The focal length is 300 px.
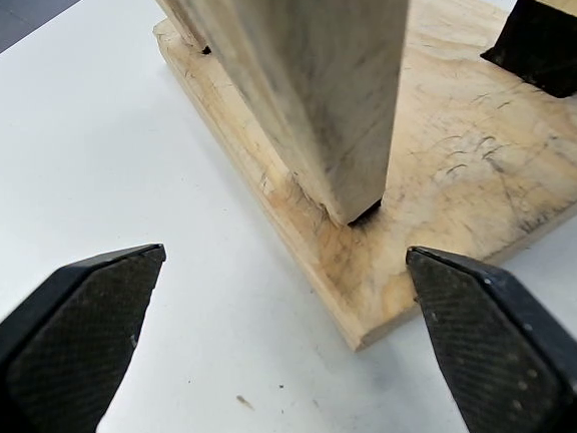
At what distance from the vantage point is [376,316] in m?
0.098

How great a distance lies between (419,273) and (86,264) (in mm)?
85

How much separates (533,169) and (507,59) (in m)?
0.059

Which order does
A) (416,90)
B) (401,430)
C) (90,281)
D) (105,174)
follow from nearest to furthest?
(90,281)
(401,430)
(416,90)
(105,174)

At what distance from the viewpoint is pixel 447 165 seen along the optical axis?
11.0 centimetres

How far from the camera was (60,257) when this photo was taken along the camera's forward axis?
0.155 meters

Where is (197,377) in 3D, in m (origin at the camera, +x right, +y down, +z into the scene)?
(-0.034, 0.061, 0.111)

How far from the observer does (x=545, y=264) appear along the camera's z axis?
0.357 ft

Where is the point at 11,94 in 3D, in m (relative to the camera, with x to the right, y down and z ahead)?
(-0.231, -0.101, 0.261)

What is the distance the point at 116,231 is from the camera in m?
0.157

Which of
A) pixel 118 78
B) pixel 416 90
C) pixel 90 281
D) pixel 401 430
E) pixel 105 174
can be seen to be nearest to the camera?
pixel 90 281

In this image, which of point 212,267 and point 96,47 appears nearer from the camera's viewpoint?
point 212,267

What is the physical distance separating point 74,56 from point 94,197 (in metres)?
0.174

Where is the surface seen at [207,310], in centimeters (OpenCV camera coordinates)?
(-3.4, 3.9, 12.4)

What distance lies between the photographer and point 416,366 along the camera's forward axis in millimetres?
99

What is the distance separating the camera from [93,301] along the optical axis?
0.065 m

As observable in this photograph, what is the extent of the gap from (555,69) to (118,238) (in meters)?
0.209

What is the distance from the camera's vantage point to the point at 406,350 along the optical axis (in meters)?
0.102

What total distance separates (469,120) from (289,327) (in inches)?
4.14

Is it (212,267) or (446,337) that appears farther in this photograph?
(212,267)

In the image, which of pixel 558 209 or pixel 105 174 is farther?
pixel 105 174

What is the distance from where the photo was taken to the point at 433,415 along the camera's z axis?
0.300 feet
